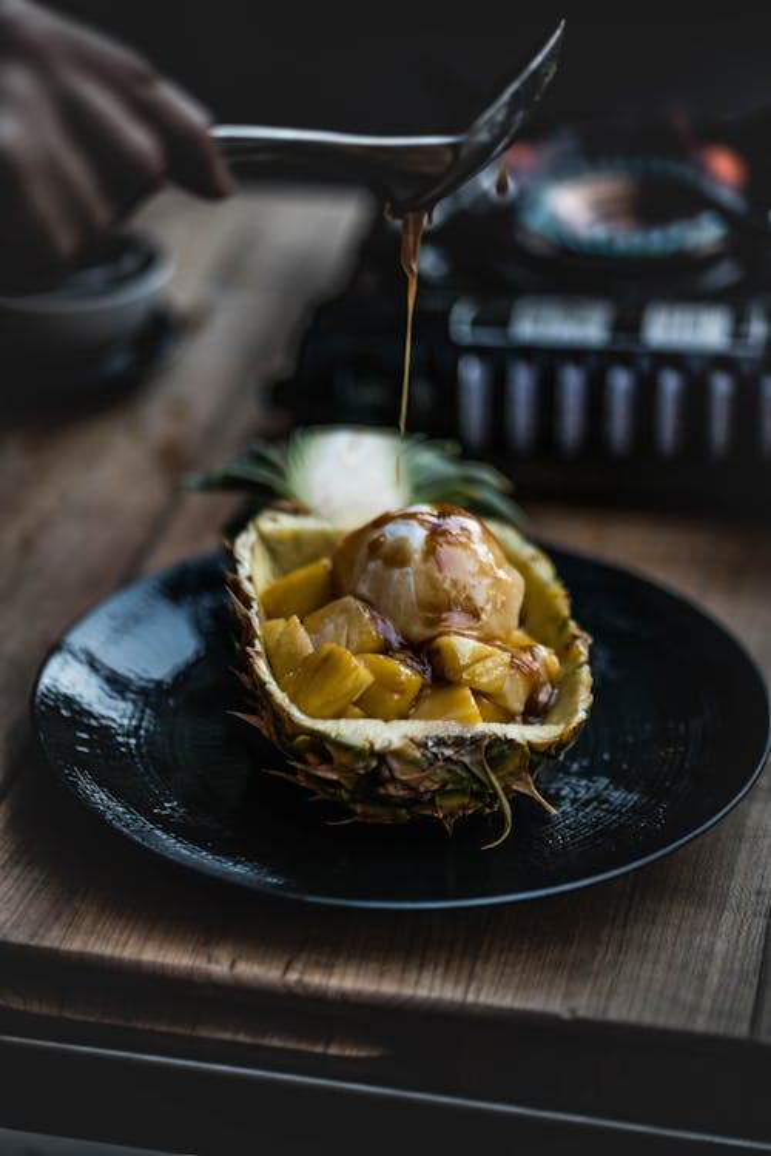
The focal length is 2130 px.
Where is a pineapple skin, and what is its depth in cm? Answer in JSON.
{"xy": [407, 745], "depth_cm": 68.5}
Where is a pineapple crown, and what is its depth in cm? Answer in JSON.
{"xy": [364, 475], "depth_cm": 85.0}
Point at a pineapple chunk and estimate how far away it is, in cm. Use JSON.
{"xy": [327, 682], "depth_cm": 70.4}
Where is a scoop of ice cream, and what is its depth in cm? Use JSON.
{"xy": [432, 574], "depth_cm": 73.2}
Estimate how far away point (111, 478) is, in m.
1.014
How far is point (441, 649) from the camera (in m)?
0.720
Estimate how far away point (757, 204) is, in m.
1.056
